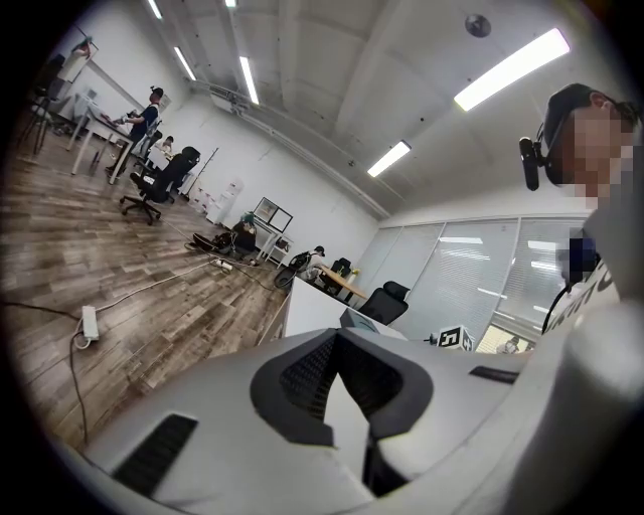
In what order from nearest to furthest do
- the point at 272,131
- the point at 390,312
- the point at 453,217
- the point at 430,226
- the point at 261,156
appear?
the point at 390,312 < the point at 453,217 < the point at 430,226 < the point at 272,131 < the point at 261,156

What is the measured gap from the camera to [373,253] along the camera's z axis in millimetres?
3565

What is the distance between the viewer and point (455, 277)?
1.493m

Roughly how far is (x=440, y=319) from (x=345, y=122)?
13.510 feet

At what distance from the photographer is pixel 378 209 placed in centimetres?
382.1

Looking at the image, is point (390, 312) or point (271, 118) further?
point (271, 118)

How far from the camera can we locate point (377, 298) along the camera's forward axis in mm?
1662

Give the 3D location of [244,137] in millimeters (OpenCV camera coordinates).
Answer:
(-2374, -3155, 3223)

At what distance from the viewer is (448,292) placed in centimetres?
147.6

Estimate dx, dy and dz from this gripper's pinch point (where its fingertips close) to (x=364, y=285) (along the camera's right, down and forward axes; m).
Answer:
(0.710, 0.644, 2.990)

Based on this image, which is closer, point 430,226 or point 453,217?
point 453,217

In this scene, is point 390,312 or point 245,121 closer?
point 390,312

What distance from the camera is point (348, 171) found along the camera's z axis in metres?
3.941

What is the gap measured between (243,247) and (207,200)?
2265 mm

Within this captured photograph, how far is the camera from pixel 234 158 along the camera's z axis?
324.0 centimetres

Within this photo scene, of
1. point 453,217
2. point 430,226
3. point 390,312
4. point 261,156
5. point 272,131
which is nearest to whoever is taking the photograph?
point 390,312

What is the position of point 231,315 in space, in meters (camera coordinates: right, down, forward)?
(-0.910, 0.585, 1.193)

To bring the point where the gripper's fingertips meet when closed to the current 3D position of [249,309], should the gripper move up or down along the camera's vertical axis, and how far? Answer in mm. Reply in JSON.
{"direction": "down", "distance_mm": 562}

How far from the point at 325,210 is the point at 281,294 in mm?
2444

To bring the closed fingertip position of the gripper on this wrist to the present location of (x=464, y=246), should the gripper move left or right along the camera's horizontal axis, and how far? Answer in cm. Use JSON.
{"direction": "right", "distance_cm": 170.9}

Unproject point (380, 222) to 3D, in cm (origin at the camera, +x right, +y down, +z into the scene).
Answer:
(145.9, -85.3, 424.0)

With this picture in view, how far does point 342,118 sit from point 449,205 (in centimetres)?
294.0

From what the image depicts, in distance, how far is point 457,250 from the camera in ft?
5.401

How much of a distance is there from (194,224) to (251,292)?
1921 mm

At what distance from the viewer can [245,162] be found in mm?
3327

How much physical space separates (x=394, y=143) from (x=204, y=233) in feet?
13.801

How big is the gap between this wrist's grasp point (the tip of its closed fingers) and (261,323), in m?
1.601
